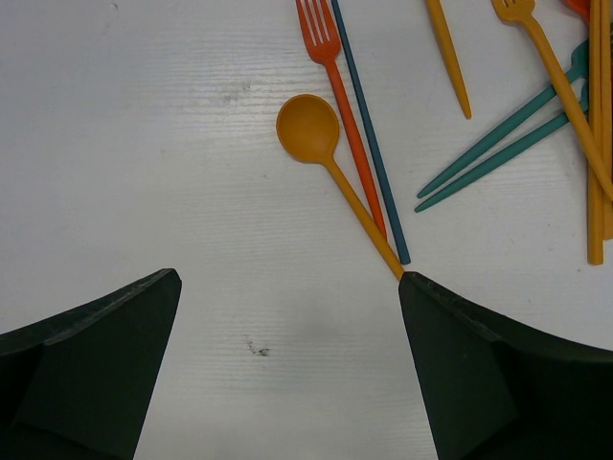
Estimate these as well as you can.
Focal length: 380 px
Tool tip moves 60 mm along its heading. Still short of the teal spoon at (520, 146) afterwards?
Yes.
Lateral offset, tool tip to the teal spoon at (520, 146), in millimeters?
Right: 150 mm.
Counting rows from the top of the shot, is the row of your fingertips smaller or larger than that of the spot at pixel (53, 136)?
Larger.
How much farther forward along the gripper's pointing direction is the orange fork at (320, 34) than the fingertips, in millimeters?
180 mm.
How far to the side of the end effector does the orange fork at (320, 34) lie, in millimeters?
Right: 16 mm.
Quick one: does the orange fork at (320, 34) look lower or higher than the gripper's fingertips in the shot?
Higher.
